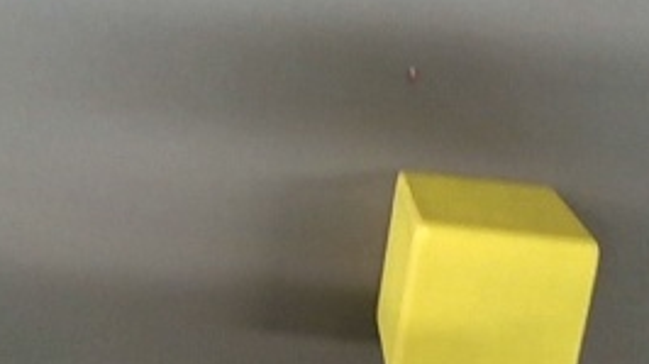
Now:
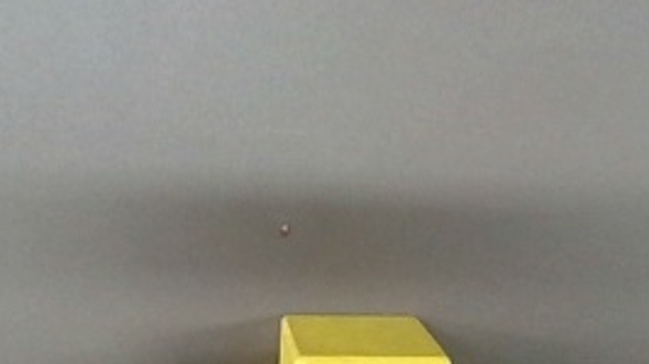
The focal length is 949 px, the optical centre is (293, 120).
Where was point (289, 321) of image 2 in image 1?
[408, 179]
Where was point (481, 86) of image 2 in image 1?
out of view
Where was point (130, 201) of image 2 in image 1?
[237, 24]
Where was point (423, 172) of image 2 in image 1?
[585, 21]
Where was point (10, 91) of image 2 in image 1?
out of view
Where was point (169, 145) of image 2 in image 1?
out of view
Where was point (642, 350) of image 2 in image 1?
out of view
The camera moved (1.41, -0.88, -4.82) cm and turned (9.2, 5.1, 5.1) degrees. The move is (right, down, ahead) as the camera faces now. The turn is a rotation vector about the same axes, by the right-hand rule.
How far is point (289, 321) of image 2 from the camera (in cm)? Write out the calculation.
Match in image 1: (408, 179)
Lens distortion: small
Corrected for the turn = (408, 179) rotated by (-9.2, -5.1, -5.1) degrees = (336, 327)
Shift in x = 336 - 289 = 47 px
Pixels from centre = 336 - 293 = 43 px
Depth = (focal length * move right - pixels from centre * move ahead) / shift = (949 * 1.41 - 43 * (-4.82)) / 47 = (1338.09 - (-207.26)) / 47 = 1545.35 / 47 = 32.9 cm
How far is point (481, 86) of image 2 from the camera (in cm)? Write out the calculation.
Match in image 1: out of view, so can't triangulate
Estimated depth ≈ 33.6 cm
